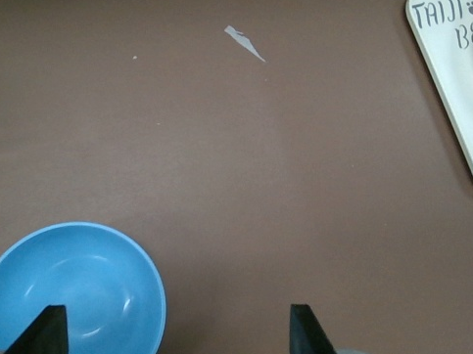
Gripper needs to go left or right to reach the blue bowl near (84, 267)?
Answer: left
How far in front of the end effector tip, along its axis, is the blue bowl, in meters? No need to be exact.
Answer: 0.14 m
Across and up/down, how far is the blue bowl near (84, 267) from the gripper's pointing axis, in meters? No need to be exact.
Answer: 0.09 m to the left, then 0.03 m down
